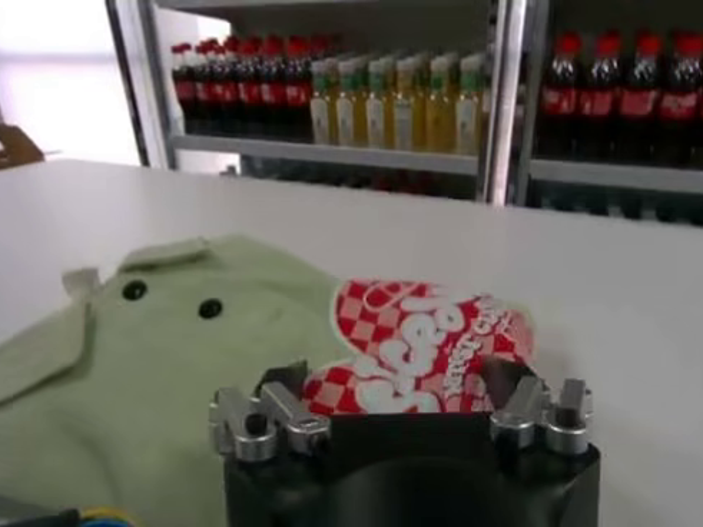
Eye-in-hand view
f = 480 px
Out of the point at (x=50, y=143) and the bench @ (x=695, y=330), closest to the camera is the bench @ (x=695, y=330).
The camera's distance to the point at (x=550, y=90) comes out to 0.93 m.
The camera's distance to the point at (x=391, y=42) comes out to 1.36 m.
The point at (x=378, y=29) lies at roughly 1.36 m from the camera.
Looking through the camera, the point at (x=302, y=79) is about 1.18 m away.
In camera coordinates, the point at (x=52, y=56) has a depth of 2.45 m.
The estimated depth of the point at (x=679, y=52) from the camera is 0.84 m.
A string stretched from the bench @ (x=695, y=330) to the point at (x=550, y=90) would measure 0.77 m.
